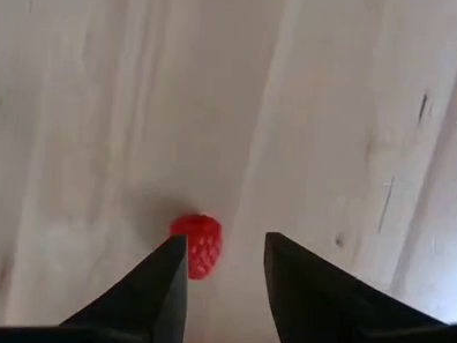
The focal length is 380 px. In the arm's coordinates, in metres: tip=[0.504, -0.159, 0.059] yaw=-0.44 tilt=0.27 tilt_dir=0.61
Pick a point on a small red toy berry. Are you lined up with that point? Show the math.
Small red toy berry: pixel (196, 245)
Going straight down, the gripper lands at: (203, 211)
Gap right in the image ≈ -0.004 m
Gap up in the image ≈ -0.012 m
Image right, in the arm's axes = (cos(yaw), sin(yaw)) = (cos(-0.44), sin(-0.44)) = (0.905, -0.426)
Image up, in the arm's axes = (-sin(yaw), cos(yaw)) = (0.426, 0.905)
Move = gap right × image right + gap up × image up = -0.004 × (0.905, -0.426) + (-0.012) × (0.426, 0.905) = (-0.009, -0.009) m
Goal = tip + move = (0.504, -0.159) + (-0.009, -0.009) = (0.495, -0.168) m
Length of the move = √((-0.009)² + (-0.009)²) = 0.013 m
Lined up (within 0.02 m)? 0.013 < 0.02, so yes
